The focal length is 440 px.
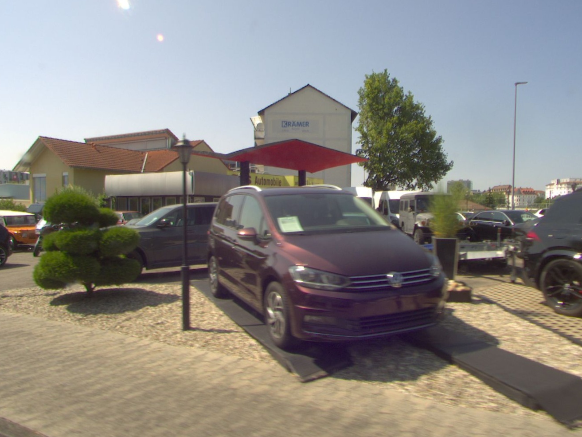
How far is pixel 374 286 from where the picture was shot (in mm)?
3896

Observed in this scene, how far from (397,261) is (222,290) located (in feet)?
11.0

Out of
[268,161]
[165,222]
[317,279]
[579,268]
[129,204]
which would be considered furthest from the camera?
[129,204]

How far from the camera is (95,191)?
3347 cm

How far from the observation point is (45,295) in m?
7.55

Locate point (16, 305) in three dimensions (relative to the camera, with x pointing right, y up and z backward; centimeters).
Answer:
(-443, -135, -704)

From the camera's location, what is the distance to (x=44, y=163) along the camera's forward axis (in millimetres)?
34024

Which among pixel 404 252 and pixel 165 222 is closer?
pixel 404 252

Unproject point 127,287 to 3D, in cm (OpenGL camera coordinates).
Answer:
(-301, -122, -803)

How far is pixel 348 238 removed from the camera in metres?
4.44

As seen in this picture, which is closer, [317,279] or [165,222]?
[317,279]

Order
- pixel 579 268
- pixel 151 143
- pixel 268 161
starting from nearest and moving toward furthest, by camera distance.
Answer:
pixel 579 268 → pixel 268 161 → pixel 151 143

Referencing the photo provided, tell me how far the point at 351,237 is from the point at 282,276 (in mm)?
881

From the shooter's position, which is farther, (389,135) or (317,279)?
(389,135)

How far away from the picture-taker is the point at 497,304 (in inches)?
239

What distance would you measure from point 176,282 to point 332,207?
4.84 m

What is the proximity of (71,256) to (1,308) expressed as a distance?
1.75m

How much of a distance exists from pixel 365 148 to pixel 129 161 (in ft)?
81.4

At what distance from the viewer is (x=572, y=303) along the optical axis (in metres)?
5.88

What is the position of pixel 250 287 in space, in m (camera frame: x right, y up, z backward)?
(-0.65, -1.06, -6.93)

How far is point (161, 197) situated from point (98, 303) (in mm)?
20148

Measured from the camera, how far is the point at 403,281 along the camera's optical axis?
387cm

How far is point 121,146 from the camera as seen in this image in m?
43.9
